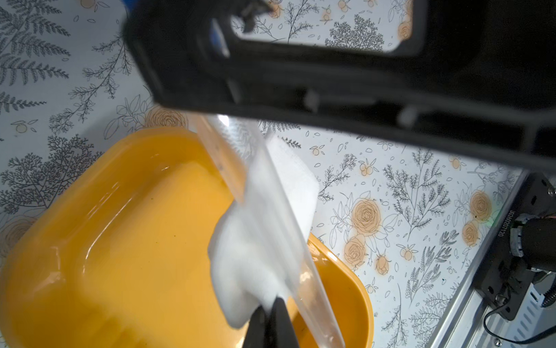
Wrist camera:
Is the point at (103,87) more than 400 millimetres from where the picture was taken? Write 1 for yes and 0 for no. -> 0
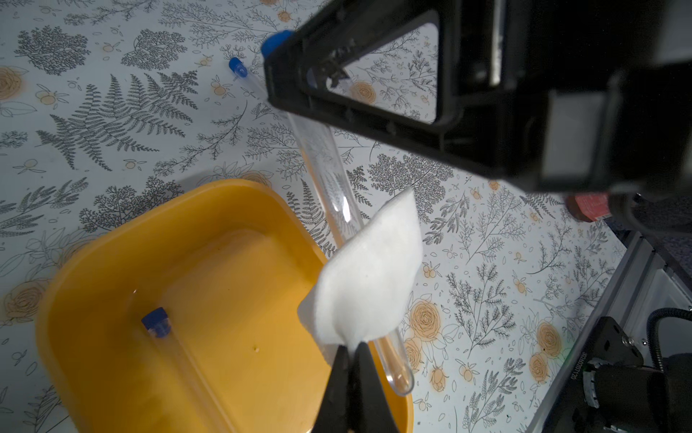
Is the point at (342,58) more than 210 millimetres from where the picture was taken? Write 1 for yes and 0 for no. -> 0
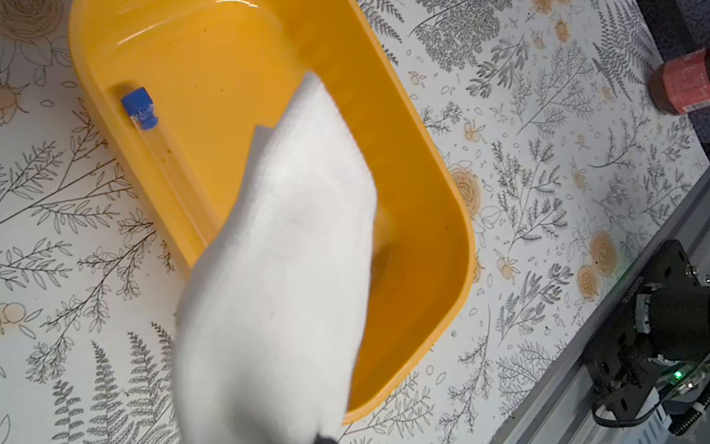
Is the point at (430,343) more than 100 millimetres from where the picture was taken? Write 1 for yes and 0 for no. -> 1
